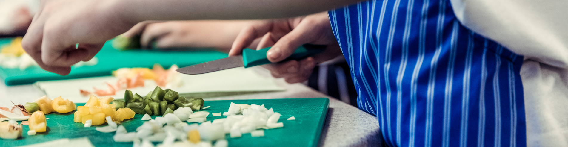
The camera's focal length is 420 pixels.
the teal knife handle vs the spot at pixel (432,124) nearer camera: The spot at pixel (432,124)
depth order the spot at pixel (472,123) vs the metal knife blade at (213,65) - farther: The metal knife blade at (213,65)
farther from camera (the spot at pixel (402,120) vs the knife at (248,60)): The knife at (248,60)
the spot at pixel (501,115) camera range: 35 centimeters
the spot at pixel (402,120) to the metal knife blade at (213,65) dist: 25 centimeters
